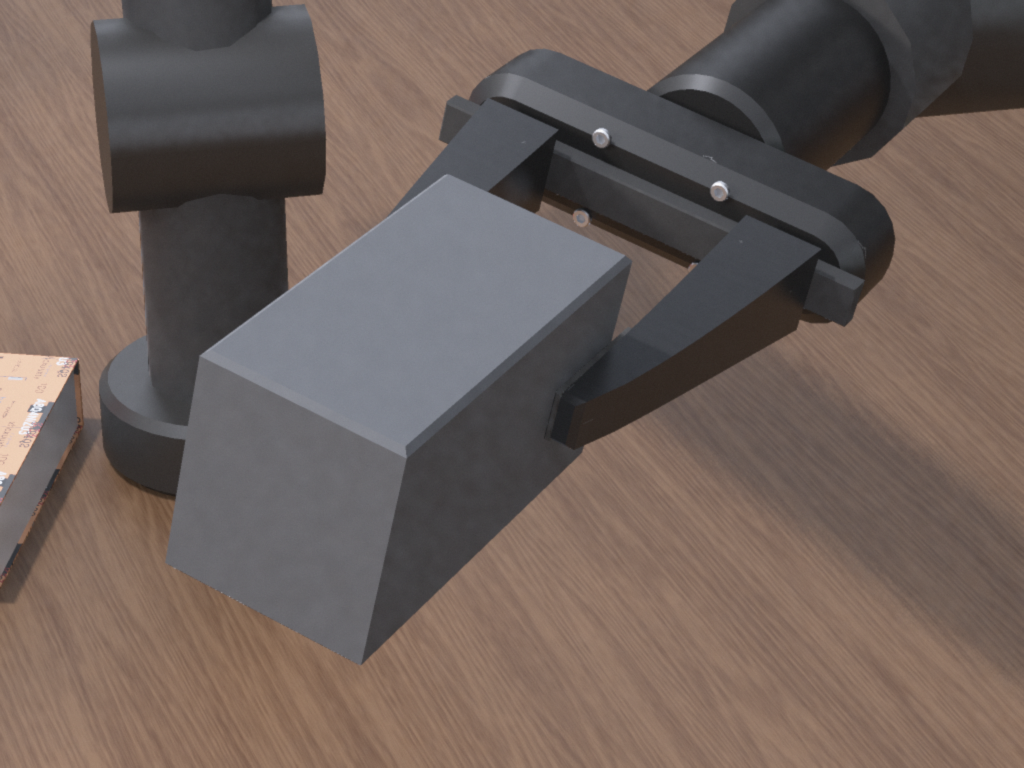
The camera sees the block seen at (389, 414) at a depth of 58.3 cm.
The depth of the spot at pixel (207, 207) is 114.8 cm.
The Euclidean distance from the spot at pixel (705, 33) to the block seen at (389, 414) measures 107.9 cm.
